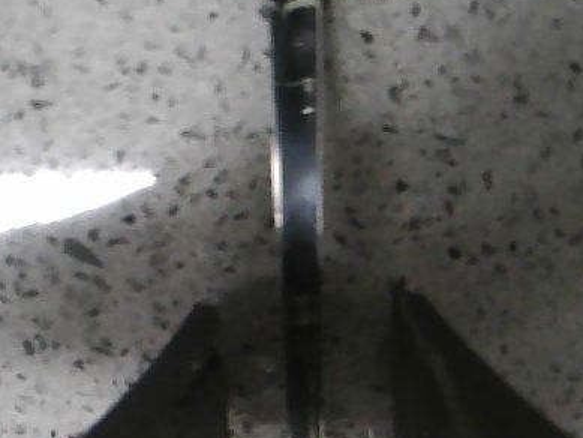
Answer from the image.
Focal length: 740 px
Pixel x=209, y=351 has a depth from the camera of 0.099 m.
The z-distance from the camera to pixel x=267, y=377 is 0.129 m.
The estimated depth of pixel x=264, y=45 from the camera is 0.114 m.
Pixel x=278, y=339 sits 0.127 m from the camera.
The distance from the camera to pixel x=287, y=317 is 0.126 m.
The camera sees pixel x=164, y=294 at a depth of 0.125 m.
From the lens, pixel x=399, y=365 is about 0.108 m away.
